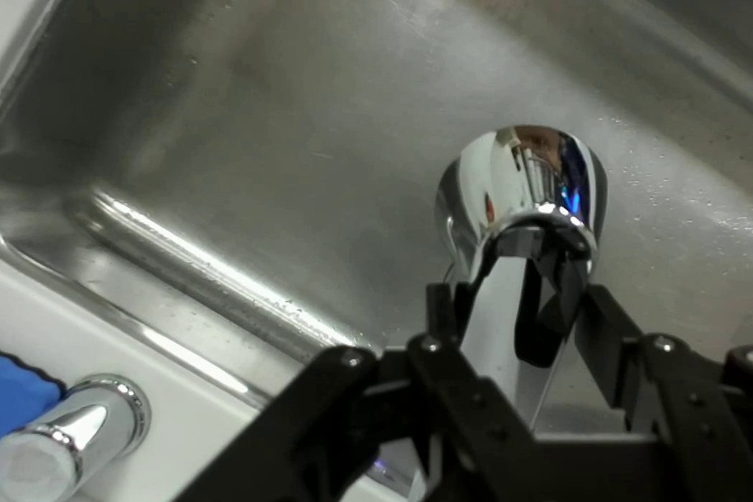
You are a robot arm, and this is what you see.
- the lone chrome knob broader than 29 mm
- yep
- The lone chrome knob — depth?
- 266 mm
